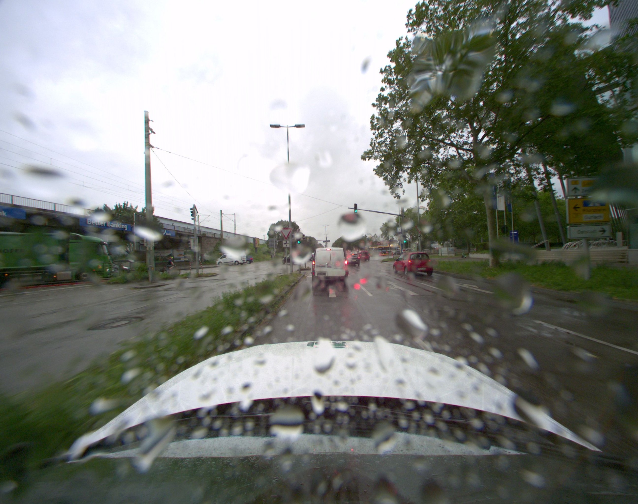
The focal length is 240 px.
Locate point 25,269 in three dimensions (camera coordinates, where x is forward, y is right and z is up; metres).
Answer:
(17.71, -22.07, -1.38)

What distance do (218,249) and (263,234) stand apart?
47.3 m

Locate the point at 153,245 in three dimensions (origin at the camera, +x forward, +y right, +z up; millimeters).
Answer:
(16619, -11834, 368)

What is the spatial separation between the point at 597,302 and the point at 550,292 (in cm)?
139

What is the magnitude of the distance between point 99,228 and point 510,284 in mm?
40621

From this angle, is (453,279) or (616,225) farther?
(453,279)

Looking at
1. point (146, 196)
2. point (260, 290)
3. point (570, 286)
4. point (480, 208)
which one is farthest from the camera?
point (480, 208)

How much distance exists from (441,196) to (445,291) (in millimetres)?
41512

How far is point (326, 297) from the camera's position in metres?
10.6

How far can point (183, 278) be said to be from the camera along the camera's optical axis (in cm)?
1905

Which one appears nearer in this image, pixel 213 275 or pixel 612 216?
pixel 612 216

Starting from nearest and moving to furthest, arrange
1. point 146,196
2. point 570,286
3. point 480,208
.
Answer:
point 570,286, point 146,196, point 480,208

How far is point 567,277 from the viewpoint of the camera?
9.11 m

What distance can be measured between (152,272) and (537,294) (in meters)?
22.5

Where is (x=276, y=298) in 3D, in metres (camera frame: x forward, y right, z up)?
(6.32, -1.25, -1.26)

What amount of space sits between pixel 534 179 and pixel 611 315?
428 inches

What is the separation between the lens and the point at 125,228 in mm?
31866

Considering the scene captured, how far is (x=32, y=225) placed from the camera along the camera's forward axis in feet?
74.6

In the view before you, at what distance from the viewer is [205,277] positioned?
63.7ft

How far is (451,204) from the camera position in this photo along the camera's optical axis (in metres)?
48.6

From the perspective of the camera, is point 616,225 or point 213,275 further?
point 213,275

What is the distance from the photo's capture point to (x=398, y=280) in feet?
40.7

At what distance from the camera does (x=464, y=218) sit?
130 ft
